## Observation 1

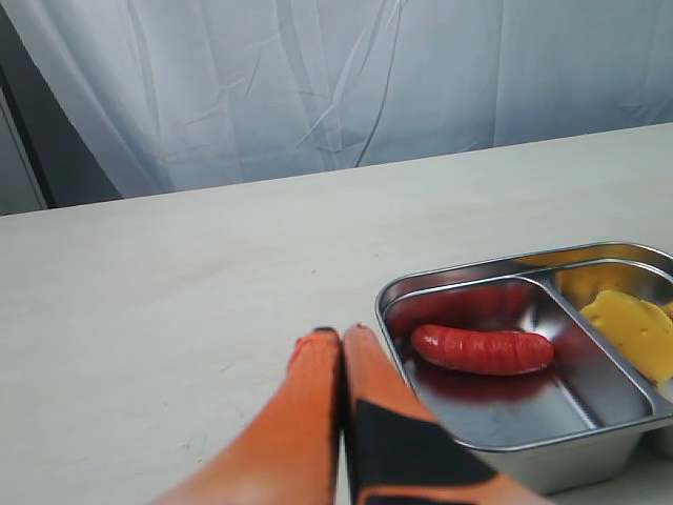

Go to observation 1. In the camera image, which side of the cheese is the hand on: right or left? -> Left
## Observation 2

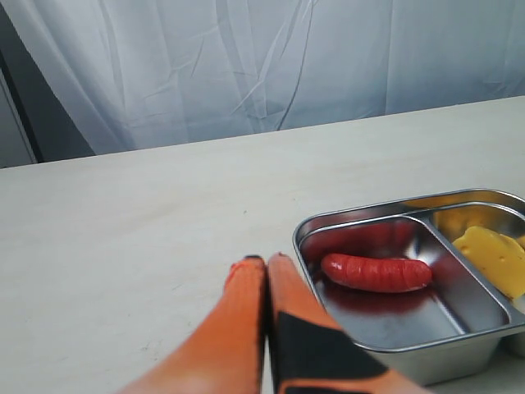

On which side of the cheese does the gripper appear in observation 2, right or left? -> Left
